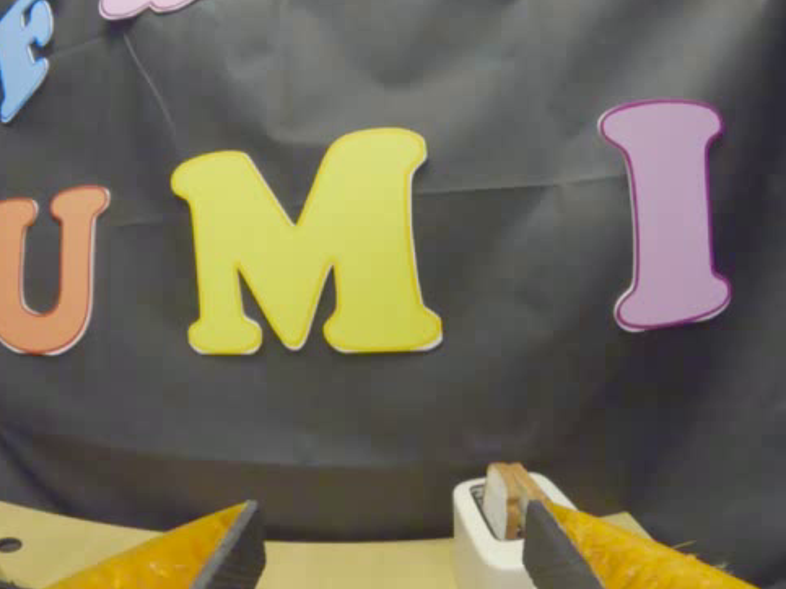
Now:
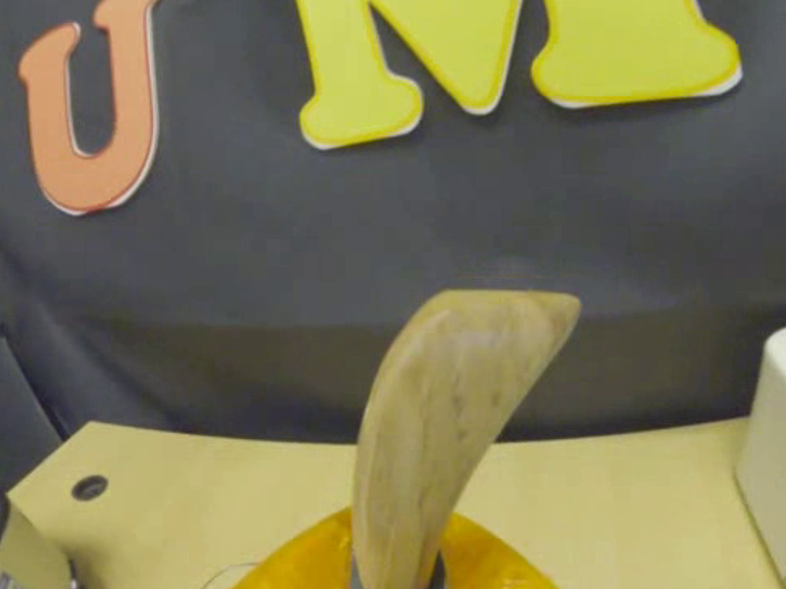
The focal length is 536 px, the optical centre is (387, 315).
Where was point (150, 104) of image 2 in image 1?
[87, 292]
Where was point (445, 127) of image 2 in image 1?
[274, 351]
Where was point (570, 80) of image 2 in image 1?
[343, 338]
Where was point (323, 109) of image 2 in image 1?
[203, 330]
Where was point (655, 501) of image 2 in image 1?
[396, 588]
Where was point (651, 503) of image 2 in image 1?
out of view
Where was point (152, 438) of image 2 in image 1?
[51, 519]
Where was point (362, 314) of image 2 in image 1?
[211, 458]
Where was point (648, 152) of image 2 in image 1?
[390, 374]
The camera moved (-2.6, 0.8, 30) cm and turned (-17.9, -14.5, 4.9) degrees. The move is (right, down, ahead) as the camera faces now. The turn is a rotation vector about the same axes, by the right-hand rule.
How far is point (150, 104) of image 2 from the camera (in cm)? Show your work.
Same point in image 1: (87, 292)
Lens distortion: too large to triangulate
Estimated depth ~ 53.7 cm
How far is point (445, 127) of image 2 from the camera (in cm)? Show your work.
Same point in image 1: (274, 351)
Lens distortion: too large to triangulate
Estimated depth ~ 42.4 cm
